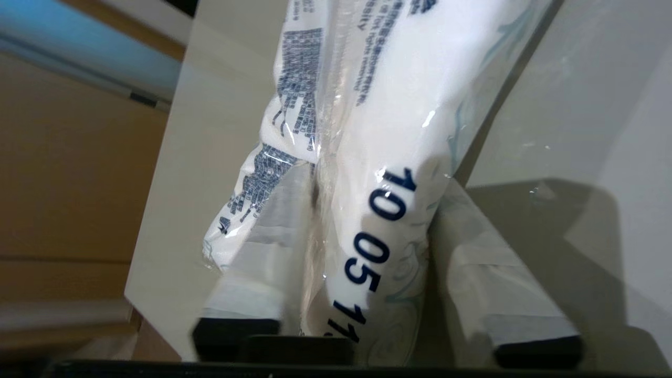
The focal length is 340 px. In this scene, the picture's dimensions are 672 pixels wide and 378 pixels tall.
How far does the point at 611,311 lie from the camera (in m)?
0.100

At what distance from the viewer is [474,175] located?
0.130m

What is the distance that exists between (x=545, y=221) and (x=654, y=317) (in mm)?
37

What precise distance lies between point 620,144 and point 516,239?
0.042 metres

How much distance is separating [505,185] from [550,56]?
0.048 metres

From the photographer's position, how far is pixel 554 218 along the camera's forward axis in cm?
11.2

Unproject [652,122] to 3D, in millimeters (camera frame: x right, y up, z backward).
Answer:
(94, 22, -99)

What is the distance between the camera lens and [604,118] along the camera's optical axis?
0.107m

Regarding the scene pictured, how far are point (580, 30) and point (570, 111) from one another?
0.028m

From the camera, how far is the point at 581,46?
11.3cm

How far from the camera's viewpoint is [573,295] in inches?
4.17

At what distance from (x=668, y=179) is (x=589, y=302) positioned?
1.64 inches

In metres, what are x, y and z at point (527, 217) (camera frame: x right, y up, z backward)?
(0.067, -0.008, -0.117)

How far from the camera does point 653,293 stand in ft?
0.310

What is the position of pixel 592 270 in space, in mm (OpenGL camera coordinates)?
(80, -23, -104)

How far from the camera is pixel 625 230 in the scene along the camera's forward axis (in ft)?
0.328

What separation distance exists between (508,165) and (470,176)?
0.014 metres

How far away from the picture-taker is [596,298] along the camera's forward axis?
0.102m
